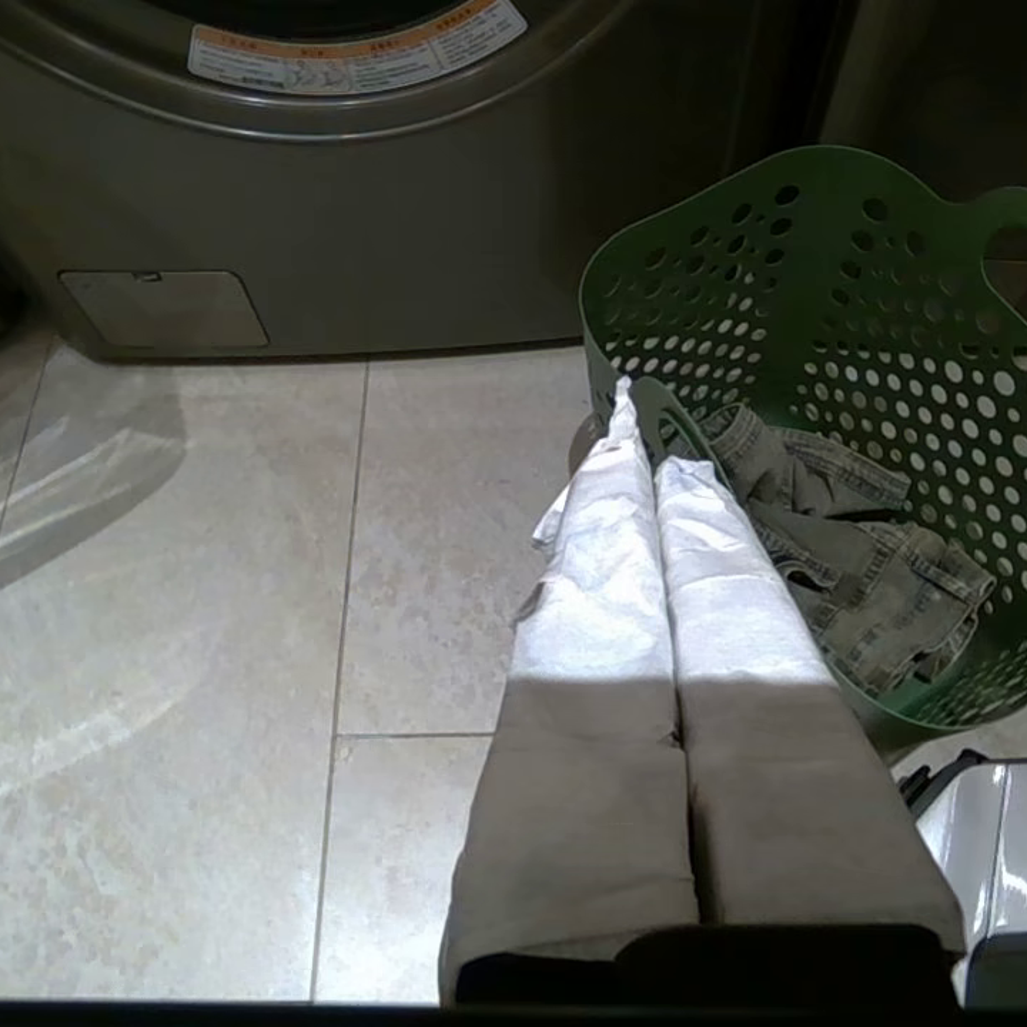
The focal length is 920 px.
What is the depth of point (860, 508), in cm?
77.9
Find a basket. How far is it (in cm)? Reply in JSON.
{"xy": [789, 297], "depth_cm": 76.9}
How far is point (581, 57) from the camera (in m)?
0.651
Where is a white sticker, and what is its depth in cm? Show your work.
Location: (402, 59)
Edge pixels: (188, 67), (515, 38)
Span in the image = sqrt((515 - 188)^2 + (67 - 38)^2) = 328 px
Real span: about 22.7 cm
Depth = focal length * real span / span in the image = 920 * 22.7 / 328 = 63.7 cm
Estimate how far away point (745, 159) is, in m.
0.762
